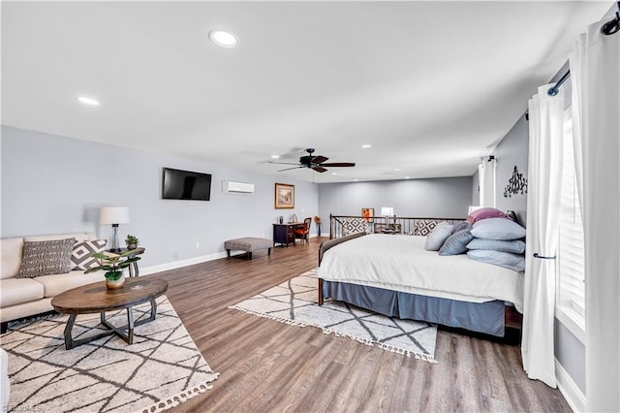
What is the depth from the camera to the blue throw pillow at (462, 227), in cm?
331.0
